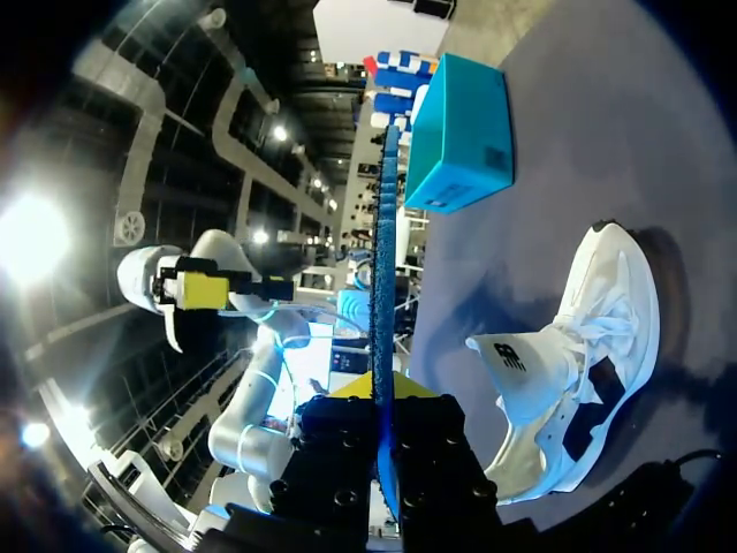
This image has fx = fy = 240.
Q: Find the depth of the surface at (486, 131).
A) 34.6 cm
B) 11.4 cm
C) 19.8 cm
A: A
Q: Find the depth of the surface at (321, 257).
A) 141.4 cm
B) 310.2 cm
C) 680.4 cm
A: C
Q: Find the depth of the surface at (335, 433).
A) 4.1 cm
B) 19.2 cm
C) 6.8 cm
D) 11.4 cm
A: C
